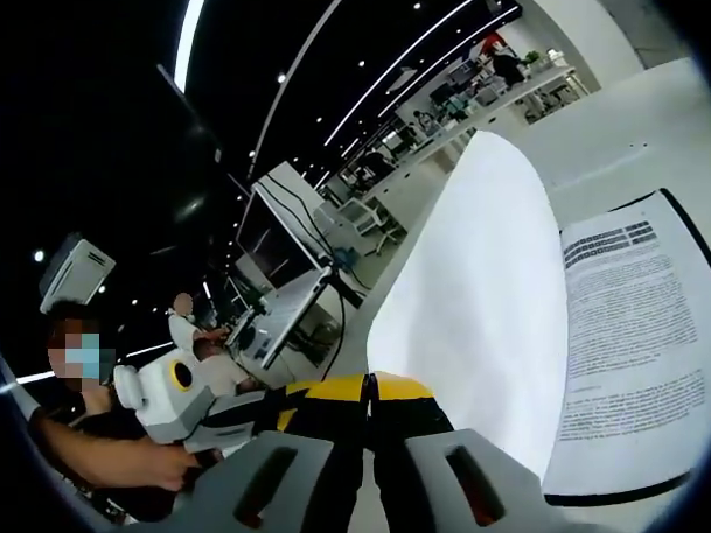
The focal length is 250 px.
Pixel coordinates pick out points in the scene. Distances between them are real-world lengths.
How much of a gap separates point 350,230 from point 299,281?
3.026 meters

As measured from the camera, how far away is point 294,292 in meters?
0.603

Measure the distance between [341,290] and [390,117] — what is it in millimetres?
5885

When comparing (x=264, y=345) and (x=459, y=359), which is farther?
(x=264, y=345)

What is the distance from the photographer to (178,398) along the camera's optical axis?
5.42 inches

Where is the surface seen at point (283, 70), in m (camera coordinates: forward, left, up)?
(2.223, 0.912, 2.406)

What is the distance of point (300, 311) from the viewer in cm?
48.7

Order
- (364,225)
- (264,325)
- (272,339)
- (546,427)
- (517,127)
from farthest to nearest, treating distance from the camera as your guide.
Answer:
(364,225)
(517,127)
(264,325)
(272,339)
(546,427)

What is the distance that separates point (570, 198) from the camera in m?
0.271

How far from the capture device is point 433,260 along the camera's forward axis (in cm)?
15.1

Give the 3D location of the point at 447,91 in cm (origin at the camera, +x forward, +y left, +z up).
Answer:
(423.7, -203.5, 395.4)

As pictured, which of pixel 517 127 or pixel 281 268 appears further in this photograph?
pixel 517 127

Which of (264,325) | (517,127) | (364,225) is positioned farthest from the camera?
(364,225)

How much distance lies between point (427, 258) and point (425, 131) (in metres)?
6.058

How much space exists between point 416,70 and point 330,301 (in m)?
6.205

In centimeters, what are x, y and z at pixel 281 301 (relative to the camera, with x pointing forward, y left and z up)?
(66.4, 20.6, -9.7)

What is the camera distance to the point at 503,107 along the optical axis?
152.7cm

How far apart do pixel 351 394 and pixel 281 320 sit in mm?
469

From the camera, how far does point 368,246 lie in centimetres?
356.4

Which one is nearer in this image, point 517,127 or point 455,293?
point 455,293

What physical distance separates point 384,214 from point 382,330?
10.610 feet

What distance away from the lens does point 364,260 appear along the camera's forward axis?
372.1cm

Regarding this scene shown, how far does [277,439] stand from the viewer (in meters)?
0.055
